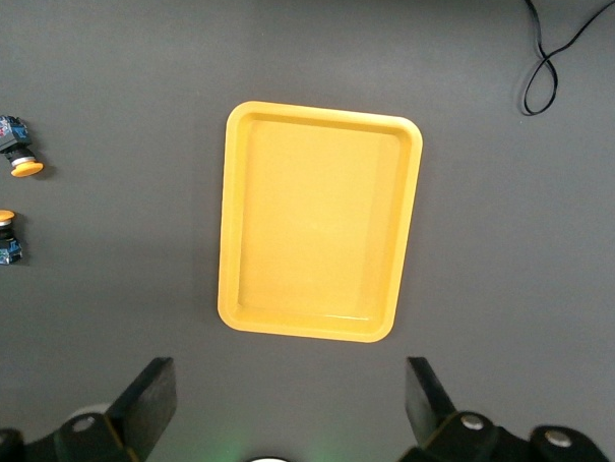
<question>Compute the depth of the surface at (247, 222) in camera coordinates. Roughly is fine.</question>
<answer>58 centimetres</answer>
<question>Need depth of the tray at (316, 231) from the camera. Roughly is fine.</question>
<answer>58 centimetres</answer>
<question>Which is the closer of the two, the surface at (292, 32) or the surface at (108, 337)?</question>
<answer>the surface at (292, 32)</answer>
